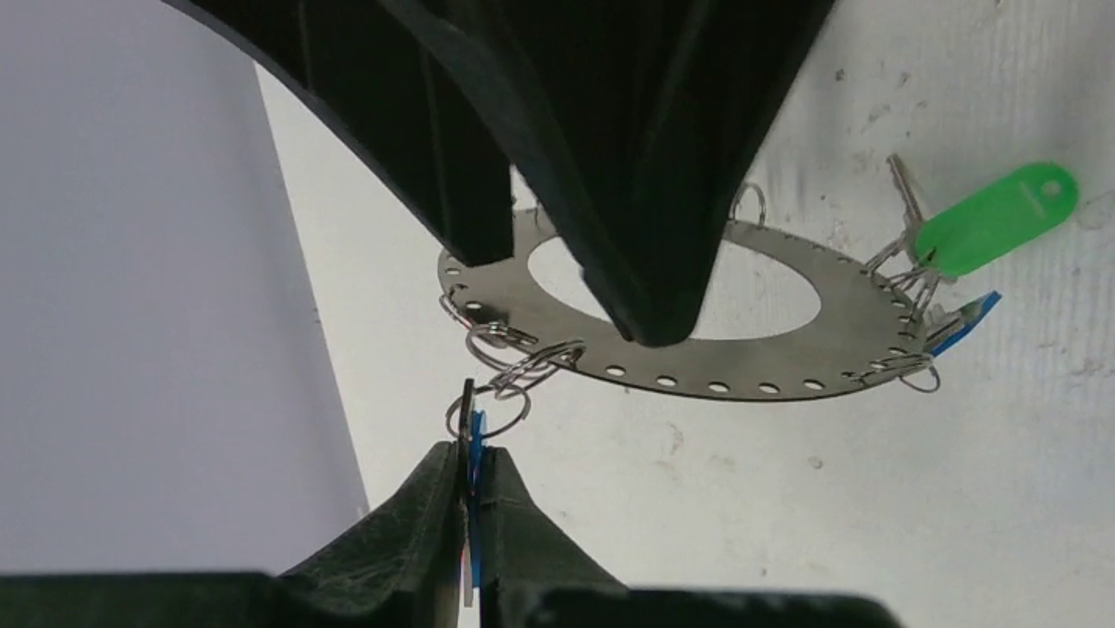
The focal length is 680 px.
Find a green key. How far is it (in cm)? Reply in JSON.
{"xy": [1022, 206], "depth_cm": 22.0}
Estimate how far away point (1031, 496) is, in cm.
25.3
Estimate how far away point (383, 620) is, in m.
0.05
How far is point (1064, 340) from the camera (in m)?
0.23
